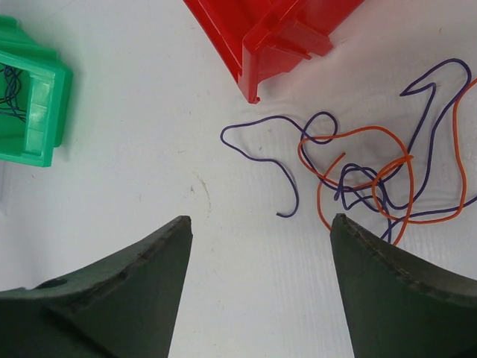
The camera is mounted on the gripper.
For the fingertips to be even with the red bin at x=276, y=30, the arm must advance 2.8 in.
